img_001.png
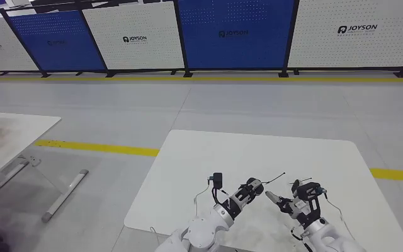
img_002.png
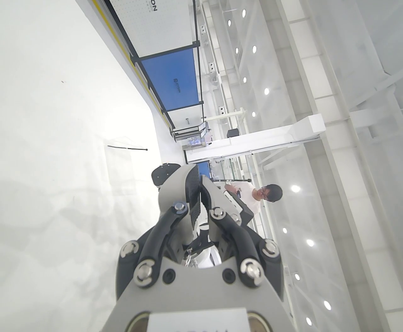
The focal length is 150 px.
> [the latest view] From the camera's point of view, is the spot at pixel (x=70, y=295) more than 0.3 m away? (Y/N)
N
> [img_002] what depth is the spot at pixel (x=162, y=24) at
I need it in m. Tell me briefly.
About 1.61 m.
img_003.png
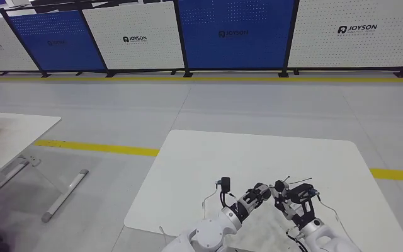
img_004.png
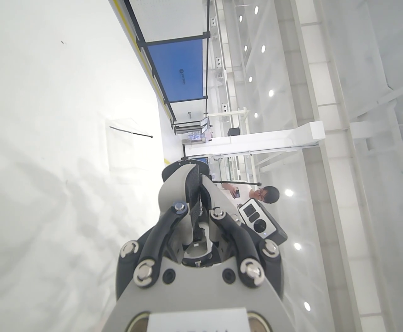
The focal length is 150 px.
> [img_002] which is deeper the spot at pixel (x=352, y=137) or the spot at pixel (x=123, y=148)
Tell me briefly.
I'd go with the spot at pixel (x=352, y=137).
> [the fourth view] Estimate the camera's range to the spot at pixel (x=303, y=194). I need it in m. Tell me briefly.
Depth: 3.13 m.
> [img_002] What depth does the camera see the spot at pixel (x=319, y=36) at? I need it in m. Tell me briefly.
I'd say 2.39 m.
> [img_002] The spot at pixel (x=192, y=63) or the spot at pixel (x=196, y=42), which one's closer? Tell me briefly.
The spot at pixel (x=196, y=42) is in front.
